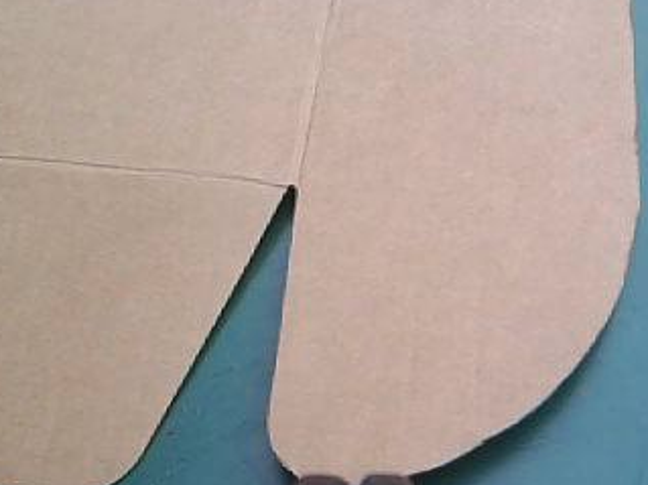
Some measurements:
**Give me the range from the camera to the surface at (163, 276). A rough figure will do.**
Approximately 11 inches

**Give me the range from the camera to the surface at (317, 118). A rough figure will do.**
Approximately 12 inches

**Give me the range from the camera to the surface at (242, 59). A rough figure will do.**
Approximately 12 inches

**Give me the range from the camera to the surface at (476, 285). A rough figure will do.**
Approximately 10 inches

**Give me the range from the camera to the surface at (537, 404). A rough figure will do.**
Approximately 10 inches

